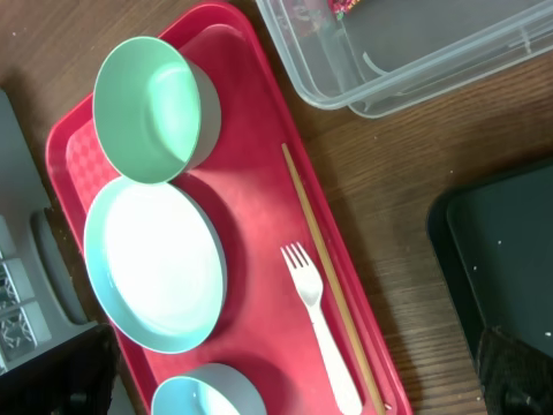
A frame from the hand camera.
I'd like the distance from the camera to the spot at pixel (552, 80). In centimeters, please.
21.9 cm
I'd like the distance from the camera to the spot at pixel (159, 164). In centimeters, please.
34.9 cm
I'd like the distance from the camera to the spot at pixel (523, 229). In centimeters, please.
23.7 cm
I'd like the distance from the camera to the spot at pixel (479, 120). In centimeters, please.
24.1 cm
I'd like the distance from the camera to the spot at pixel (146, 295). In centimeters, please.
40.9 cm
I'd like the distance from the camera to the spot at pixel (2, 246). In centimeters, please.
42.3 cm
